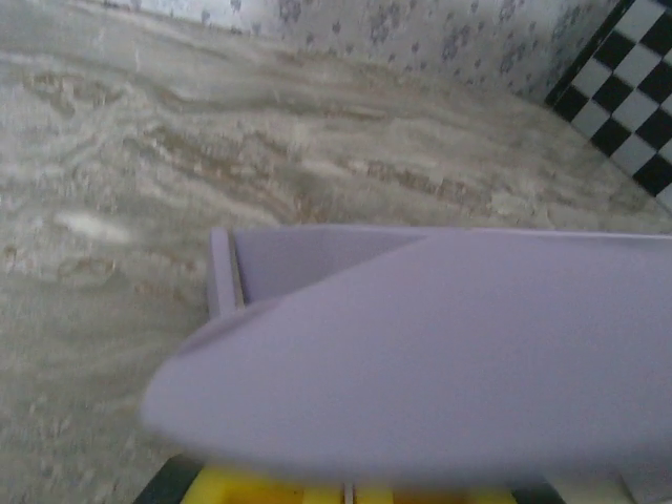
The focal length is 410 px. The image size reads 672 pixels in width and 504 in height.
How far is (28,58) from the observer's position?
264mm

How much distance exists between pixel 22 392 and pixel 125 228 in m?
0.086

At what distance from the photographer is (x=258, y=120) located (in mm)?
312

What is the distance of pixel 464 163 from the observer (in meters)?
0.389

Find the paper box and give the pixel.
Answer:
(441,358)

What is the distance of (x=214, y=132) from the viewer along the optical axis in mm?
282

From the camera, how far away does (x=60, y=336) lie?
0.160 m

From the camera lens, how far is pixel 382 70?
0.471m

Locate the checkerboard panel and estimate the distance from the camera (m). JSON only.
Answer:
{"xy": [630, 95], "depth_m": 0.533}

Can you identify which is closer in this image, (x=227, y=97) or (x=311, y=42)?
(x=227, y=97)

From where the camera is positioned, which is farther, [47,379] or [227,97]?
[227,97]

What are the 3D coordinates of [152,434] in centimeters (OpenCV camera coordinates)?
(-6.9, 6.6, 15.0)

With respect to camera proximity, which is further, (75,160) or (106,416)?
(75,160)

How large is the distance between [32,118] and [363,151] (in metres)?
0.220

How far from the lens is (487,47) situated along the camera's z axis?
0.566m

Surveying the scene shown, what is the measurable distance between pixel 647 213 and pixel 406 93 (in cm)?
31.3

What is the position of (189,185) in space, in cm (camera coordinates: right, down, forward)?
(-8.8, -3.9, 24.0)

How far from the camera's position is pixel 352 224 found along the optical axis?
270 millimetres

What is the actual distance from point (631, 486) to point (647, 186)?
453 millimetres
